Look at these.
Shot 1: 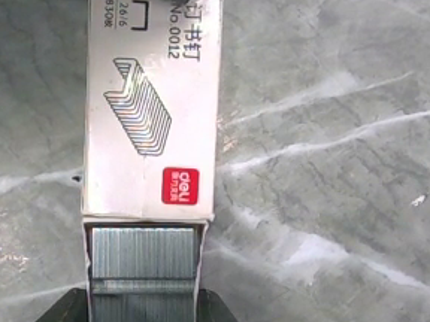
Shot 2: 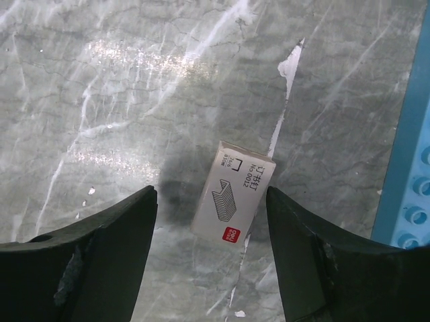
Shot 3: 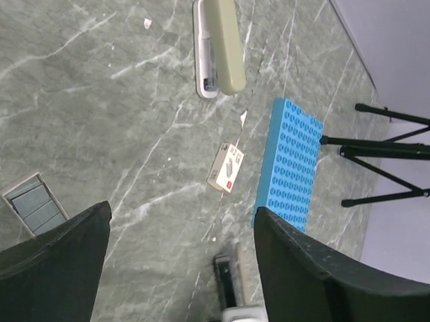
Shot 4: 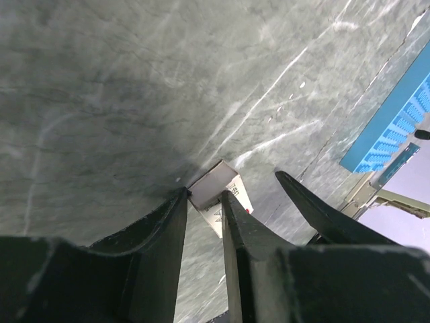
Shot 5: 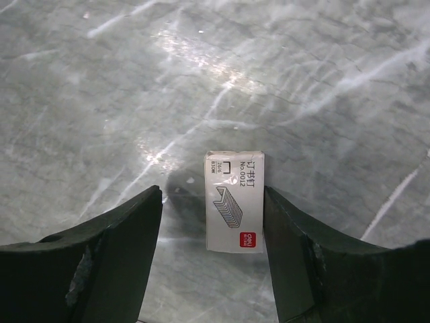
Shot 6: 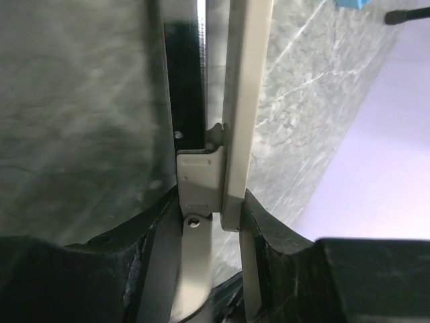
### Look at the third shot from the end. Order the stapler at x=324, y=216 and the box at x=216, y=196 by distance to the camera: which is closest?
The box.

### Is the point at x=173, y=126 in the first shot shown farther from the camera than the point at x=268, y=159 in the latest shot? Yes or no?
No.

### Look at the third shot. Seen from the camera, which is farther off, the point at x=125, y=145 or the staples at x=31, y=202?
The point at x=125, y=145.

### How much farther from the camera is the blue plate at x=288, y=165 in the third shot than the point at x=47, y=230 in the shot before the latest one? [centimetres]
31.7 centimeters.

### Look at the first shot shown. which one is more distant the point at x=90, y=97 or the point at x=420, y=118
The point at x=420, y=118.

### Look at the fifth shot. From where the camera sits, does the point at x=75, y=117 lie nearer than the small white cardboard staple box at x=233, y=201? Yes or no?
No.

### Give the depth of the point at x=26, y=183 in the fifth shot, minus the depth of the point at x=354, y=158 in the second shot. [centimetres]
2.4 centimeters.

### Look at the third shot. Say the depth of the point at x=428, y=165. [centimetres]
86.9 centimeters.

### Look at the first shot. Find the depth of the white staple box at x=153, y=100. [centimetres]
13.7 centimeters.

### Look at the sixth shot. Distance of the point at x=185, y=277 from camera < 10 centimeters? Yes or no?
No.

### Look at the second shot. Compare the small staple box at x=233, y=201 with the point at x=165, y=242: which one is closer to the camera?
The small staple box at x=233, y=201.

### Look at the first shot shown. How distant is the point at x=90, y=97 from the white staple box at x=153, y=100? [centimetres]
1.4 centimeters.

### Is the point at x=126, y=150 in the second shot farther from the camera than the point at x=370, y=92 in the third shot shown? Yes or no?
No.

